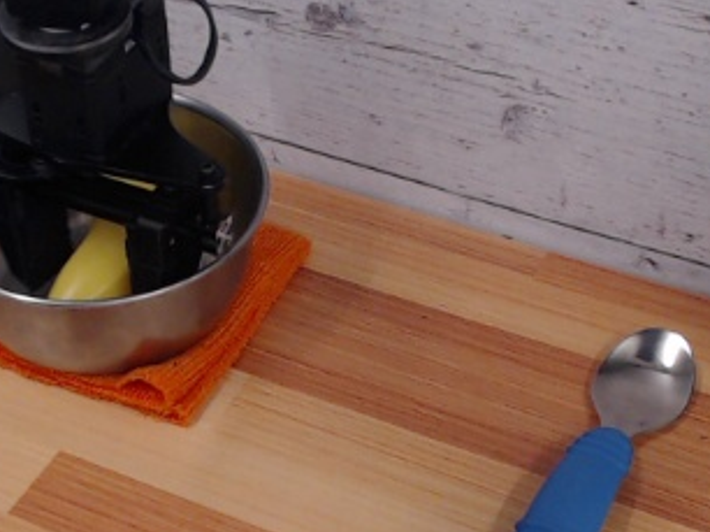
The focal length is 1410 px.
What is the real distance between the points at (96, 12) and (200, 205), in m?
0.069
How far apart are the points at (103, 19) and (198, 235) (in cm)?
7.5
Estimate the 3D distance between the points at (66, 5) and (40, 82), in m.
0.031
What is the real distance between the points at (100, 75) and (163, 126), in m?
0.036
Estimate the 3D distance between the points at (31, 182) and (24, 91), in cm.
4.3
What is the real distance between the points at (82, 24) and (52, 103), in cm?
3.2
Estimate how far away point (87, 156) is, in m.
0.444
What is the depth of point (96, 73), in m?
0.423
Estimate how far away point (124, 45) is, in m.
0.433
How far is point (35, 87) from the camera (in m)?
0.434
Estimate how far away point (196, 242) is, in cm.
45.7
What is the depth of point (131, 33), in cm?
43.4
